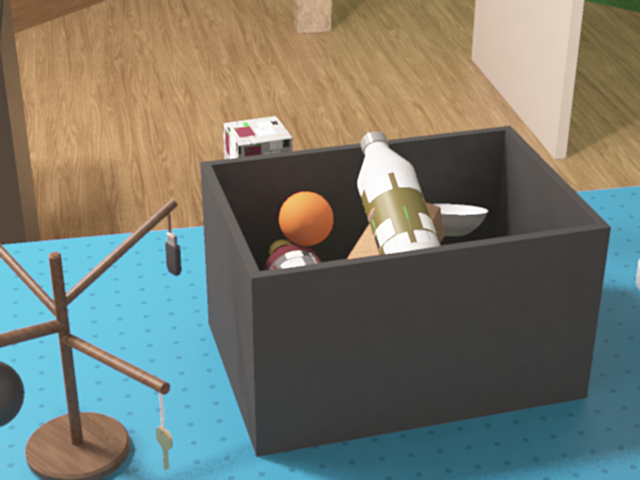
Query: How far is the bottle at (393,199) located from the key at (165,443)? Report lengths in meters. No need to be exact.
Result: ~0.4m
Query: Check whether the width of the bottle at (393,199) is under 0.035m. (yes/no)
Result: no
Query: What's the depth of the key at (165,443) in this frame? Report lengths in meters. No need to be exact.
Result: ~1.1m
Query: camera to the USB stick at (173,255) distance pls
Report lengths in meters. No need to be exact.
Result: ~1.3m
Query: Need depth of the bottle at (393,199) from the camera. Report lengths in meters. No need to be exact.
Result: ~1.3m
